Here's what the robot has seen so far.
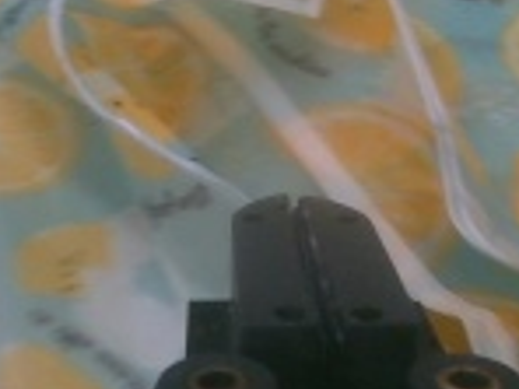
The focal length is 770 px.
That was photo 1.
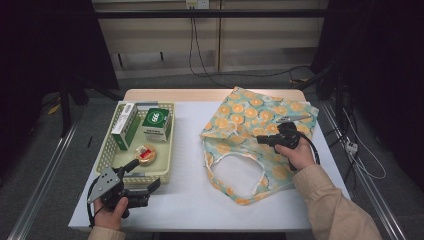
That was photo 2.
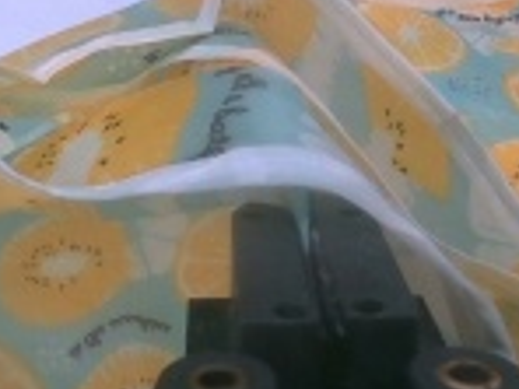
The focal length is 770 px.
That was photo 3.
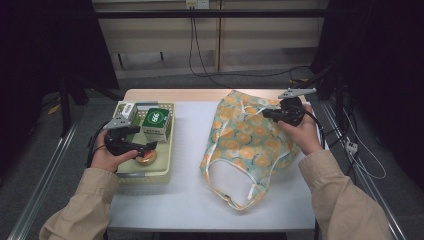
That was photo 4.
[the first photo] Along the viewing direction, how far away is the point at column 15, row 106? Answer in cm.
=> The depth is 21.4 cm.
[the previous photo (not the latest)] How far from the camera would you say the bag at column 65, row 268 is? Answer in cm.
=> About 20.6 cm.
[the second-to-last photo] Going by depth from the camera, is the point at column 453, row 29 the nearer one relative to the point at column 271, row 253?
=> No.
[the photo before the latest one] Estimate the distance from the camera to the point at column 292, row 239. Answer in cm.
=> I'd estimate 10.3 cm.
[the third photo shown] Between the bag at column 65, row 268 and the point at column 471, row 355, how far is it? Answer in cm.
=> Best guess: 15.1 cm.
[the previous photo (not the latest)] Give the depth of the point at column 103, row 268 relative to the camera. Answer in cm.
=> Maybe 20.4 cm.
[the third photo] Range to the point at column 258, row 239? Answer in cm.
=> Around 10.3 cm.
